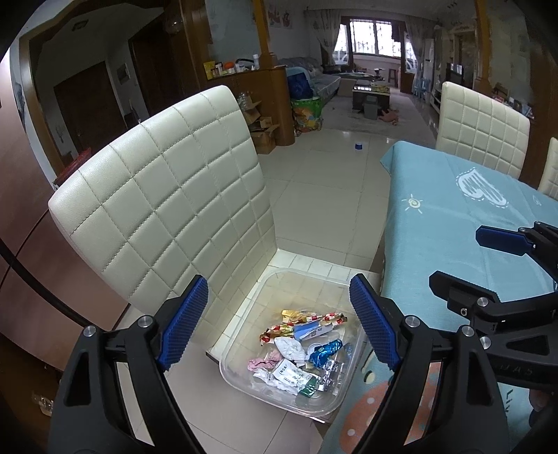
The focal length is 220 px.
Q: The cream quilted chair located at (167, 209) to the point at (431, 233), how far (inches)?
A: 16.5 inches
Q: I'd like the distance from the camera to the cream quilted chair located at (167, 209). [inches]
A: 12.2 inches
Q: Of the teal-clothed table located at (453, 209) and the point at (437, 96), which has the smaller depth?
A: The teal-clothed table located at (453, 209)
Q: Compute the norm of the vector from the point at (295, 93) to the teal-clothed table located at (453, 209). [inches]
A: 98.7 inches
Q: Now determine: the point at (446, 220) or the point at (303, 352), which is farther from the camera?
A: The point at (303, 352)
Q: which is nearer, the point at (295, 93) or the point at (275, 74)
A: The point at (275, 74)
Q: farther from camera: the point at (285, 151) than the point at (431, 233)? Answer yes or no.
A: Yes
Q: dist the point at (303, 352) to the point at (437, 96) (inches)?
A: 172.9 inches
